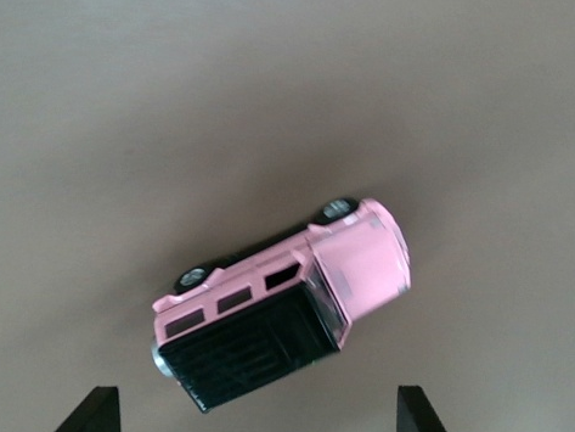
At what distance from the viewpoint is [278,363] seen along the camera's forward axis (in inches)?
8.35

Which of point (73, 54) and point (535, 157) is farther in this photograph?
point (535, 157)

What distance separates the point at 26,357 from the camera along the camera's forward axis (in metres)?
0.252

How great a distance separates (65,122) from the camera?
0.690ft

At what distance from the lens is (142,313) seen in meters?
0.251

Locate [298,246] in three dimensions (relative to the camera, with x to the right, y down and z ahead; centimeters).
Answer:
(0.5, 1.4, 22.3)

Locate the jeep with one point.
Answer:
[280,303]

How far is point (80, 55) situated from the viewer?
0.201m

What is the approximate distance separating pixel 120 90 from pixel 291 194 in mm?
92

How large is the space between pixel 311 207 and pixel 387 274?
1.98 inches

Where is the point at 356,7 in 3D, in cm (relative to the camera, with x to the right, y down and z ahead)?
(3.1, -9.2, 20.7)

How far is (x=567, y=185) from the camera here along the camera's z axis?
0.827 feet

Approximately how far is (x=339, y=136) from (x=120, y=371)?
0.176 m

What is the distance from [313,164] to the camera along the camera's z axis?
232 mm

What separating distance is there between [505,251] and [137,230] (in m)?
0.199

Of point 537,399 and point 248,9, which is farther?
point 537,399

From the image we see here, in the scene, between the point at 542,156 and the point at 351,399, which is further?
the point at 351,399

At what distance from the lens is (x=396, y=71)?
0.219m
